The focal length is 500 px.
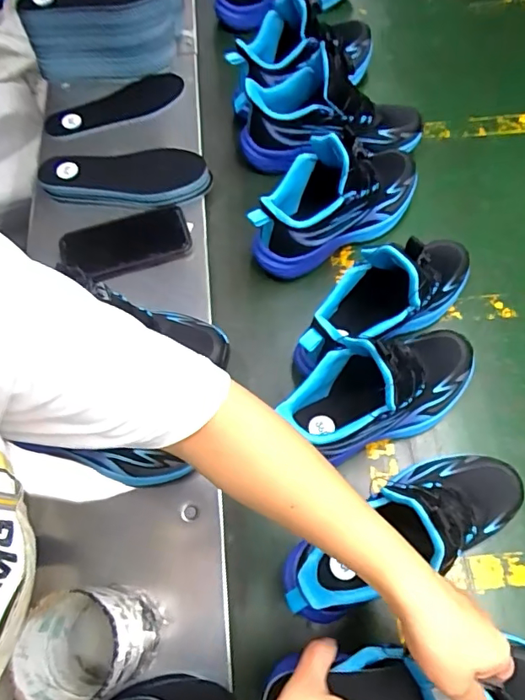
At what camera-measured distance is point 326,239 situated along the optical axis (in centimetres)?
61.0

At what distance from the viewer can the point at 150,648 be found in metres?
0.447

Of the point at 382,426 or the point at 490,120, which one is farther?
the point at 490,120

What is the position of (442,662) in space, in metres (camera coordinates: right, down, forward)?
(0.112, 0.195, 0.305)

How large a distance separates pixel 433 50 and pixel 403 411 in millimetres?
672

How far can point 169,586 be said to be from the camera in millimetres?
630

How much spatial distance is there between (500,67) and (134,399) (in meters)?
0.872

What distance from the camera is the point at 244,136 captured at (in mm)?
696

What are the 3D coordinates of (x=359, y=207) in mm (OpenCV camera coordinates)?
(116, -172, 606)

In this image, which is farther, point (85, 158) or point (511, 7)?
point (511, 7)

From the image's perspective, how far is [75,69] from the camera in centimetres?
75.5

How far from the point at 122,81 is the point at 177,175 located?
24.9 cm

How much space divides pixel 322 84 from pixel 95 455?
0.517 metres

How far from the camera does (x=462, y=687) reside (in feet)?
1.010

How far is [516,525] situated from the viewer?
0.505 meters

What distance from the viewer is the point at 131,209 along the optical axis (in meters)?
0.681

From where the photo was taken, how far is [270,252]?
0.613 meters

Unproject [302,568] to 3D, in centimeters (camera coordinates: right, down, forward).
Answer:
(3.3, 17.9, 40.4)

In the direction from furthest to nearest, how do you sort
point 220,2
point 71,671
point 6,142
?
point 6,142, point 220,2, point 71,671

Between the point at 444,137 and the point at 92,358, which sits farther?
the point at 444,137

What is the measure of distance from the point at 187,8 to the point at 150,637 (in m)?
0.909

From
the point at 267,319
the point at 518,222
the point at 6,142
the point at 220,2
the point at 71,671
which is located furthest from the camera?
the point at 6,142

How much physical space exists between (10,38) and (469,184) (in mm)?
847
